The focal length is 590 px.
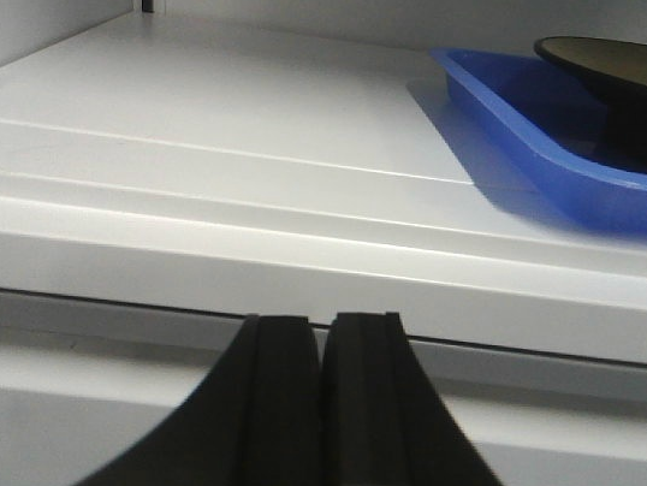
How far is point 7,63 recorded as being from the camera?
0.338 m

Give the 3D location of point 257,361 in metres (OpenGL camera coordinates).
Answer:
(-0.010, -0.019, -0.095)

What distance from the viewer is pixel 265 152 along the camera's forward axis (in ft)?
0.905

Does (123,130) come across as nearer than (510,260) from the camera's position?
No

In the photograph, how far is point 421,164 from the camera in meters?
0.285

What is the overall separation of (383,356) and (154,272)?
113mm

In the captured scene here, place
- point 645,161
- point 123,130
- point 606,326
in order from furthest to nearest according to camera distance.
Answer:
point 645,161, point 123,130, point 606,326

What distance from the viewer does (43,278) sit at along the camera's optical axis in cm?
19.8

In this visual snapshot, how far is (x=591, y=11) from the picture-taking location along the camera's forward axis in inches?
23.44

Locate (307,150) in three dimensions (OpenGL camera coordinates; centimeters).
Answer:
(-0.8, 4.5, -28.6)

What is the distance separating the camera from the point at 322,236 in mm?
206

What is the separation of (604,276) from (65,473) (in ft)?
0.695

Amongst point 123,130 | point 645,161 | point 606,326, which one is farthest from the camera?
point 645,161

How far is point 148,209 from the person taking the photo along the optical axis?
0.687 feet

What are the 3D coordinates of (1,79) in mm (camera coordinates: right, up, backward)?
(-169, 86, -310)

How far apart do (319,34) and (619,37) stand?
31.2 cm

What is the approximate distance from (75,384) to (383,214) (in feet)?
0.437

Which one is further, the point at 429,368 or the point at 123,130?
the point at 123,130

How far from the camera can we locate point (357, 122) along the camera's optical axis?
13.51 inches

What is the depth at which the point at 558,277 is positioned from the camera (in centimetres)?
19.6

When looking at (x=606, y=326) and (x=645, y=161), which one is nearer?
(x=606, y=326)

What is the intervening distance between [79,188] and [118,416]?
8.8cm

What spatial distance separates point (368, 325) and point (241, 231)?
4.21 inches
